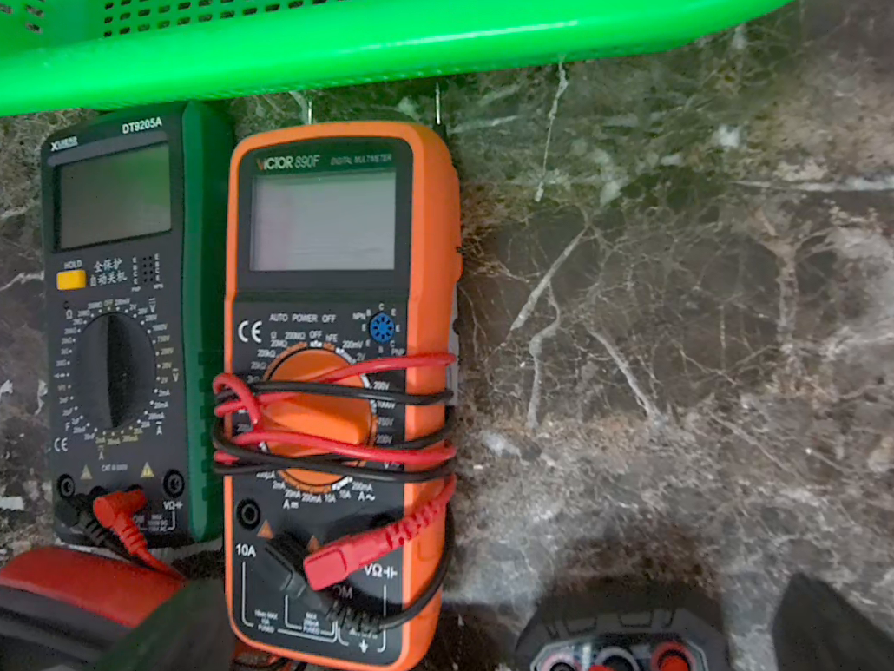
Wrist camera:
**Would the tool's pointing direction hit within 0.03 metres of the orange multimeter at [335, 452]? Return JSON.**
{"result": false}

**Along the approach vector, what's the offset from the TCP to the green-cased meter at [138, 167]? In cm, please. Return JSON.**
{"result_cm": 17.6}

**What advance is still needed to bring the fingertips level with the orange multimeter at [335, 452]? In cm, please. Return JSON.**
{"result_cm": 7.4}

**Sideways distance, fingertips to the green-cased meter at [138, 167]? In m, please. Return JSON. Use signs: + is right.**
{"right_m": -0.153}

